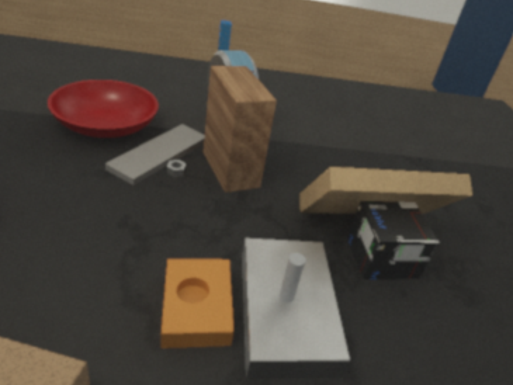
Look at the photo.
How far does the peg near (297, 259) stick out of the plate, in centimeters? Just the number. 3.9
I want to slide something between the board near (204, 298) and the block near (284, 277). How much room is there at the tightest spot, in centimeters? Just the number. 0.9
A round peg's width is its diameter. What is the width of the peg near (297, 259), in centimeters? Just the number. 1.1
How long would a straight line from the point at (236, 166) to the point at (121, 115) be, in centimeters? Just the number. 17.1
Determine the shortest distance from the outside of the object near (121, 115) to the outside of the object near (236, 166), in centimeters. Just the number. 5.8
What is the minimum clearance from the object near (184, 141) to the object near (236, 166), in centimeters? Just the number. 1.1
